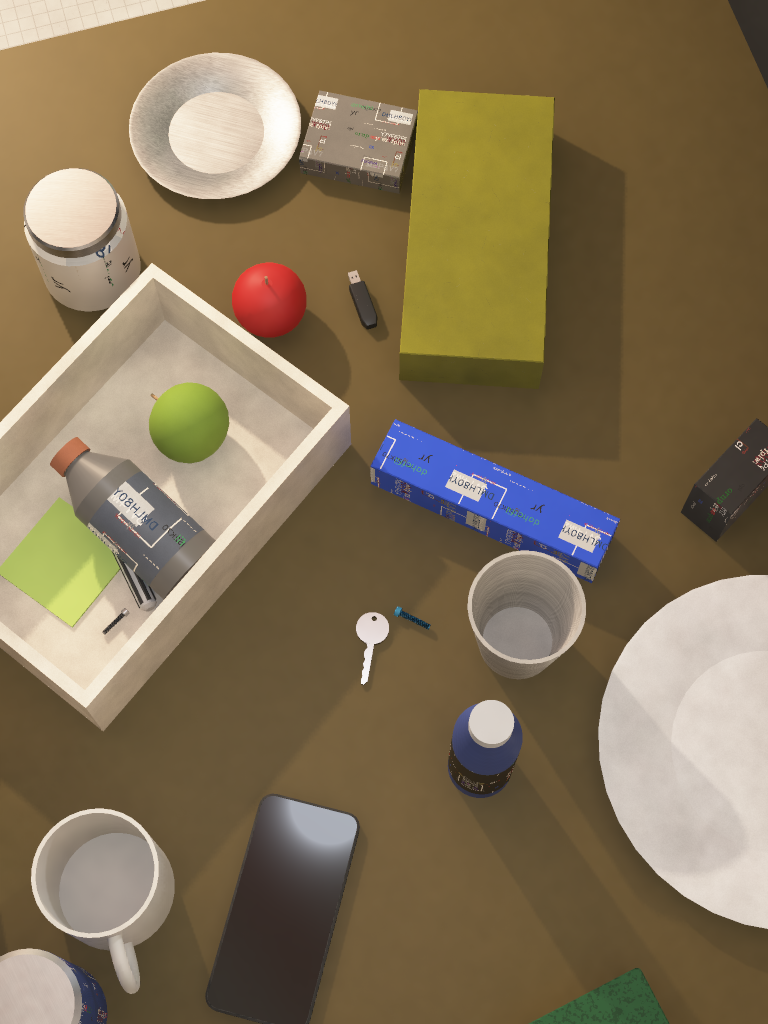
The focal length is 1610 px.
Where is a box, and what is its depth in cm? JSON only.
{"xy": [359, 142], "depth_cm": 136.7}
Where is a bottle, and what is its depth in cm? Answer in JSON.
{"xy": [484, 749], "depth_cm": 108.4}
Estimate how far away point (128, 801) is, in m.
1.196
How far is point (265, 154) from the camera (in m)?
1.383
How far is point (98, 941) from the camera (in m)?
1.100
